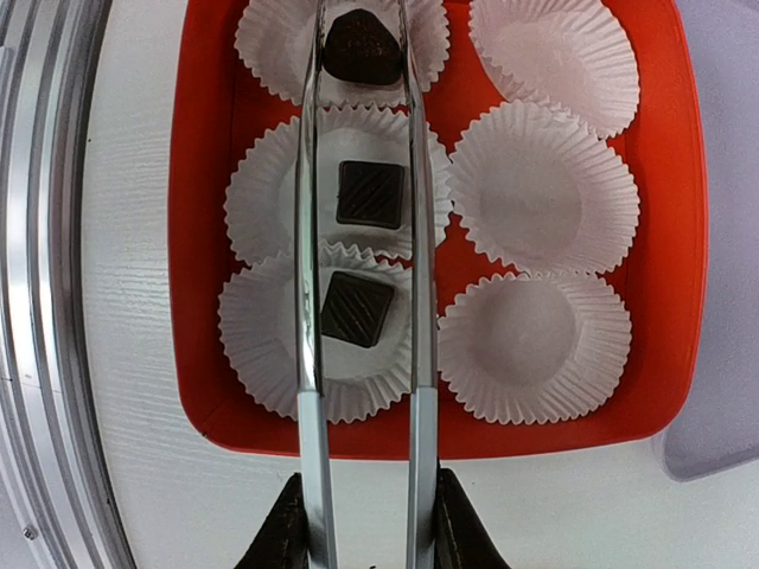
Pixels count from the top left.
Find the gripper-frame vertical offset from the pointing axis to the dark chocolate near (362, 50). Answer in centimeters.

Move the gripper 11 cm up.

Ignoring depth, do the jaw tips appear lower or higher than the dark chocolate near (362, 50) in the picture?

In the picture, the jaw tips appear lower than the dark chocolate near (362, 50).

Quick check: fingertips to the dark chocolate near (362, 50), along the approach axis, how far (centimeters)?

10 cm from the fingertips.

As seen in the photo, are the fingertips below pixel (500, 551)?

No.

